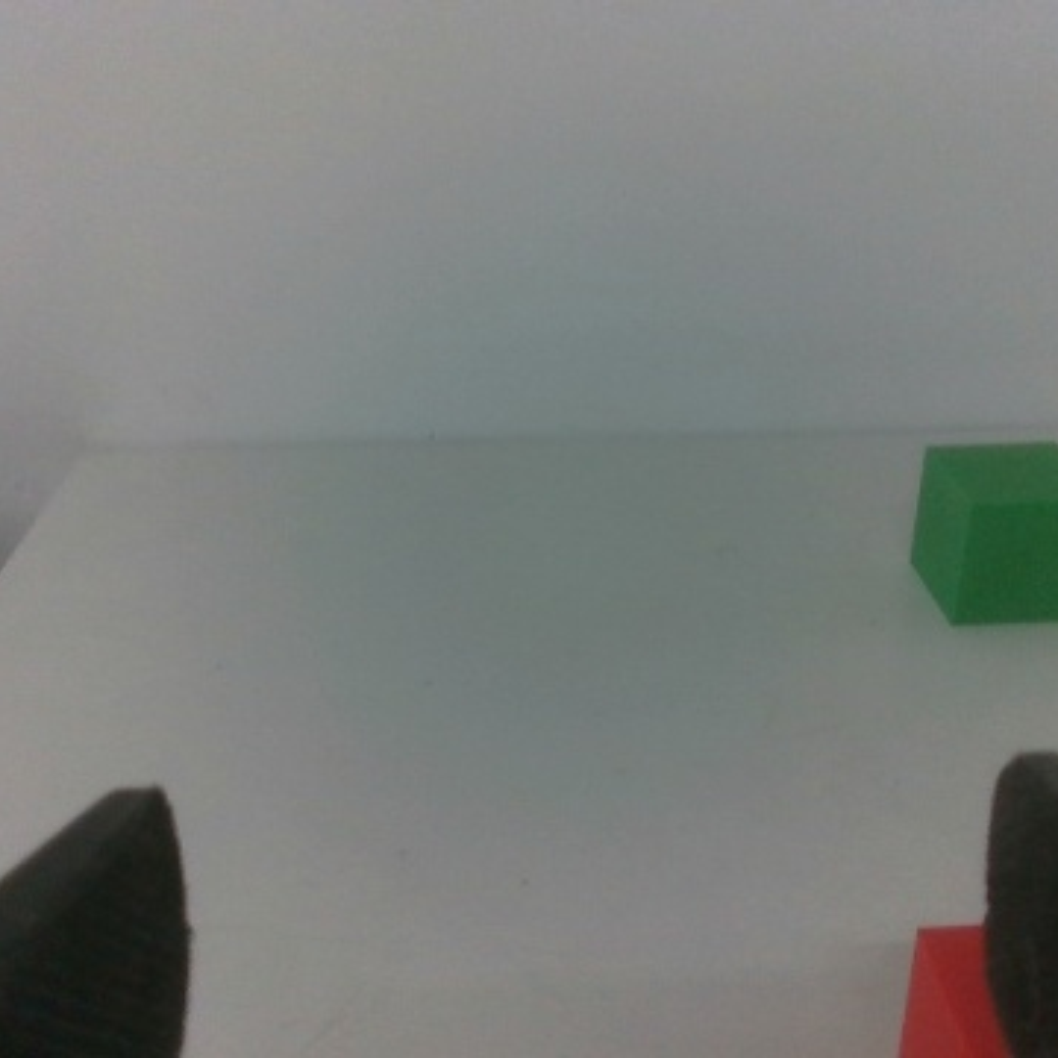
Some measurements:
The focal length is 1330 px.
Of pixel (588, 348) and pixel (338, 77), pixel (588, 348) is lower.
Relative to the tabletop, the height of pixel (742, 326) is 59 mm.
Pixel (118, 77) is 178 mm above the tabletop.
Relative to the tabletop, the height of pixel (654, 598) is 0 mm.
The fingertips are 174 mm off the tabletop.
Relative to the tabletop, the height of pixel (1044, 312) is 62 mm.
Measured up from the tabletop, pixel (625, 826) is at 0 mm.
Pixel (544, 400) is 26 mm above the tabletop.
